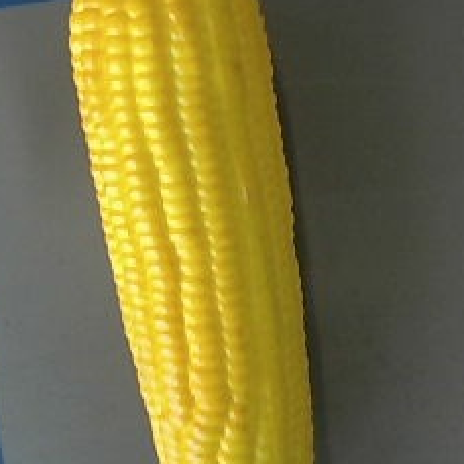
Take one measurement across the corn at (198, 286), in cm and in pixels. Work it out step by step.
True size ≈ 4.7 cm
Opposite edges: (119, 300), (297, 269)
Size in the image = √((297 − 119)² + (300 − 269)²) = 181 px
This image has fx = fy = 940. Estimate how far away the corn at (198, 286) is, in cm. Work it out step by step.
Distance = focal length × true size ÷ size in the image = 940 × 4.7 ÷ 181 = 24.4 cm
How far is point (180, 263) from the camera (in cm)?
23.4
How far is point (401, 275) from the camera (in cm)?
27.8
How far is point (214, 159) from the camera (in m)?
0.230
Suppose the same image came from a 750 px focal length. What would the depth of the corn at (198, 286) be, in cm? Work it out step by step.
Distance = focal length × true size ÷ size in the image = 750 × 4.7 ÷ 181 = 19.5 cm
